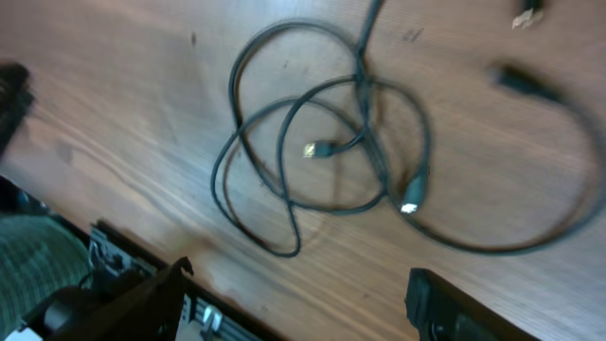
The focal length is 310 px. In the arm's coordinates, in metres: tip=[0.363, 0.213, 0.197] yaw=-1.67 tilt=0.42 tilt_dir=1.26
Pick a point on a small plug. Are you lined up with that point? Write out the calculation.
Small plug: pixel (318, 150)
Where the gripper would land: (395, 137)
Error right in the picture ≈ -0.071 m
Error up in the picture ≈ -0.020 m
Picture right, in the arm's axes = (cos(yaw), sin(yaw)) = (cos(-1.67), sin(-1.67)) = (-0.099, -0.995)
Picture up, in the arm's axes = (-sin(yaw), cos(yaw)) = (0.995, -0.099)
Move = error right × picture right + error up × picture up = -0.071 × (-0.099, -0.995) + (-0.020) × (0.995, -0.099) = (-0.013, 0.073) m
Goal = tip + move = (0.363, 0.213) + (-0.013, 0.073) = (0.350, 0.286) m
Distance to move = √((-0.013)² + 0.073²) = 0.074 m
Lined up (within 0.02 m)? 0.074 ≥ 0.02, so no
